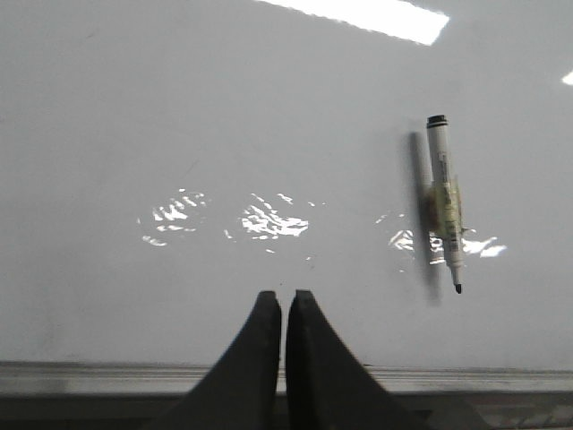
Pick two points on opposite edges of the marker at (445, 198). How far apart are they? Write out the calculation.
True size ~ 12.8 cm
Edge pixels: (438, 115), (454, 284)
Size in pixels = sqrt((454 - 438)**2 + (284 - 115)**2) = 170 px
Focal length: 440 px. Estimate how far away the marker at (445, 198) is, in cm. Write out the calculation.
Distance = focal length * true size / size in pixels = 440 * 12.8 / 170 = 33.1 cm
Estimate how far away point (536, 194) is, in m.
0.373
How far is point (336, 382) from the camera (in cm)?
7.3
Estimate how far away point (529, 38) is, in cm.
37.6
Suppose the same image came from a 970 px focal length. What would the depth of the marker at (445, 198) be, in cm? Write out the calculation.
Distance = focal length * true size / size in pixels = 970 * 12.8 / 170 = 73.0 cm
